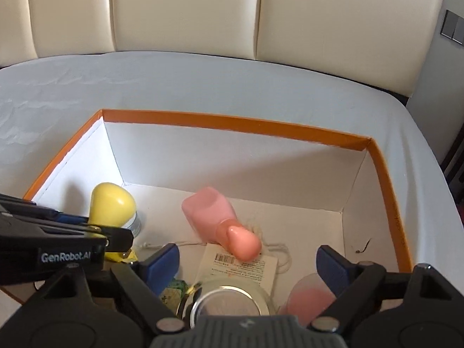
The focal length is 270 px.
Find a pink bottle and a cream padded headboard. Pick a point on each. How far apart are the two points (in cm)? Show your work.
Pink bottle: at (209, 212), depth: about 24.1 cm
Cream padded headboard: at (355, 13), depth: about 51.1 cm
Difference across the image: about 53.6 cm
Depth difference = 51.1 - 24.1 = 27.0 cm
Distance = sqrt(difference across the image^2 + depth difference^2) = sqrt(53.6^2 + 27.0^2) = 60.0 cm
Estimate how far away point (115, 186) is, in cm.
18.1
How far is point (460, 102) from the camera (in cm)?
64.4
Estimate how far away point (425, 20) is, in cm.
46.0
